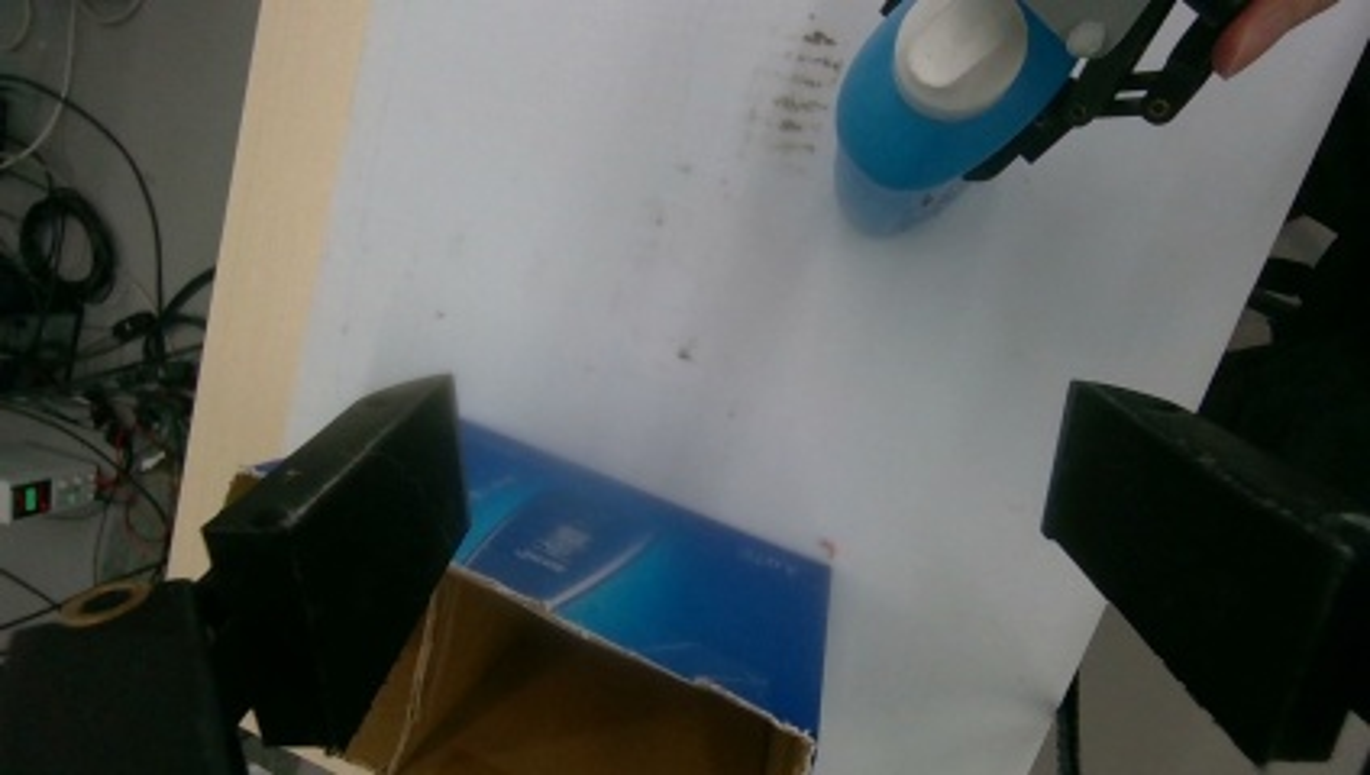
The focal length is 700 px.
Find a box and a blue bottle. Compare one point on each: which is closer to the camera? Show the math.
Box: pixel (573, 605), depth ≈ 27.1 cm
Blue bottle: pixel (964, 62), depth ≈ 17.8 cm
Compare the depths: 17.8 < 27.1
Answer: blue bottle
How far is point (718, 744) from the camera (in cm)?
37.1
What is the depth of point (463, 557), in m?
0.277
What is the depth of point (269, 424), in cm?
47.6
